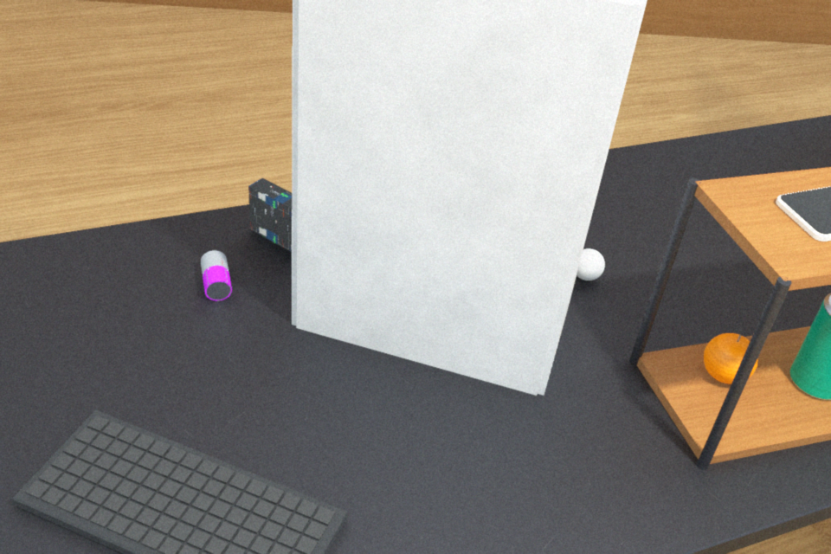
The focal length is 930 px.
Check whether the distance from the camera to the box @ (271, 212) is below 70in. Return JSON. Answer: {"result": true}
Check whether the distance from the camera to the ball @ (590, 265) is below 90in. Return JSON. Answer: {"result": true}
Check whether the distance from the camera to the battery @ (215, 275) is below 30in. Return JSON. Answer: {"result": false}
Check whether the distance from the camera to the spot at pixel (810, 373) is below 90in. Return JSON. Answer: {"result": true}
Check whether the distance from the camera to the spot at pixel (200, 132) is below 200in. Return JSON. Answer: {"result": true}
Check whether the distance from the camera to the spot at pixel (434, 165) is below 20in. Return JSON. Answer: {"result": false}
